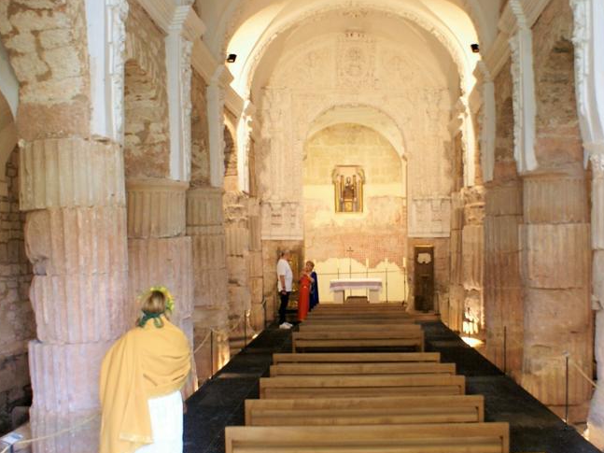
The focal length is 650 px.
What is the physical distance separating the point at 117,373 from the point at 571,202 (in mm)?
6185

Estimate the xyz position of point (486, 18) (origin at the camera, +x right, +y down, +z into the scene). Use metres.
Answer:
(3.06, -3.45, 10.55)

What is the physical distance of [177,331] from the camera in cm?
413

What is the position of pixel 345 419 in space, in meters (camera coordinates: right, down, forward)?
(0.33, 1.46, 4.93)

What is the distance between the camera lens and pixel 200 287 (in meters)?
11.0

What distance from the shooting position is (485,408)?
6.69 metres

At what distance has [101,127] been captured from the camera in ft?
19.1

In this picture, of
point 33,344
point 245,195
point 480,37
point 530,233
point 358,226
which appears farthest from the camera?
point 358,226

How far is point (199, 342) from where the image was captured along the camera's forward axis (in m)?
11.2

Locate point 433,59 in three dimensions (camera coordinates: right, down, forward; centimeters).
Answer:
(333, -422, 1621)

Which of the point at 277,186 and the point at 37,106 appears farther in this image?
the point at 277,186

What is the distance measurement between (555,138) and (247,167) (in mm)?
8633

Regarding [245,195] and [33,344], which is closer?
[33,344]

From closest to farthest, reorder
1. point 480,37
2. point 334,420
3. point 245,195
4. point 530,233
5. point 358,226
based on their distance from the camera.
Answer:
point 334,420 < point 530,233 < point 480,37 < point 245,195 < point 358,226

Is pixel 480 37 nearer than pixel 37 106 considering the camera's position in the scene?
No

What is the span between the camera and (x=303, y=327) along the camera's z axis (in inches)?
374

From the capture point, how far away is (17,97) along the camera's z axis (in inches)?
239

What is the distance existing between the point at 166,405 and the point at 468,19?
11165 millimetres

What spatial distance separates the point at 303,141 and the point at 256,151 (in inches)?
51.7

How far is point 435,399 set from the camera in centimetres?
501

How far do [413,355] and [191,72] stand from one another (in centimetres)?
533

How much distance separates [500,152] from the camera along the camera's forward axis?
1042 centimetres

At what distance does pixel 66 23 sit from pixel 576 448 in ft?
18.2
